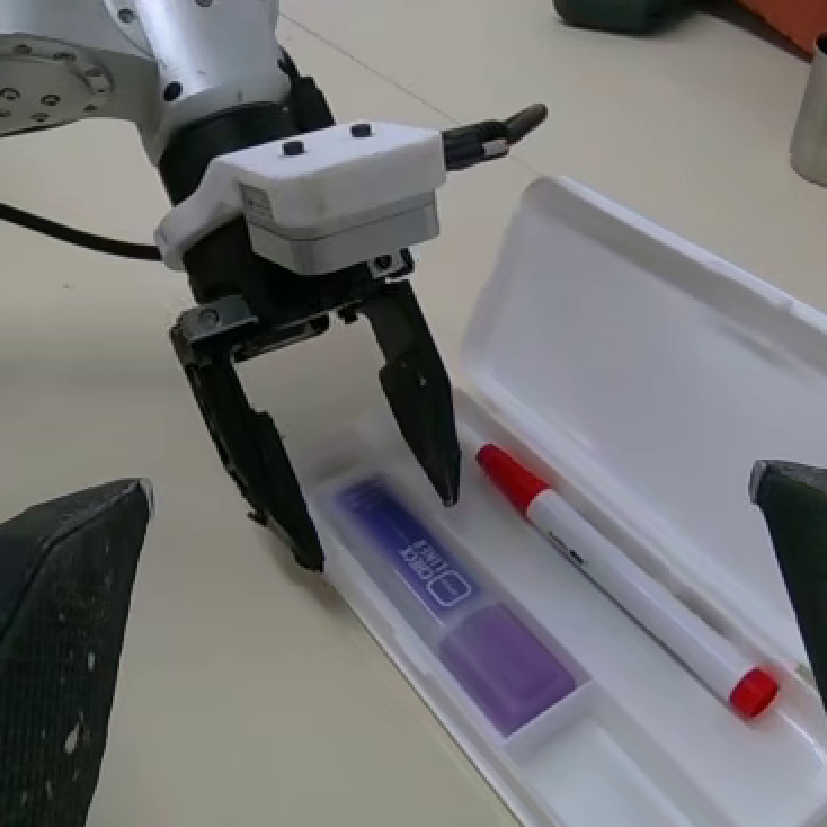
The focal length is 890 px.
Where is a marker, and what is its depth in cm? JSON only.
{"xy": [744, 686], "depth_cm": 25.7}
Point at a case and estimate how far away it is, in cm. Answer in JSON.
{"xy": [634, 366], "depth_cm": 29.6}
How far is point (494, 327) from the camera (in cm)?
34.8
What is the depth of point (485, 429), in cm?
35.1
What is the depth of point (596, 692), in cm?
26.5
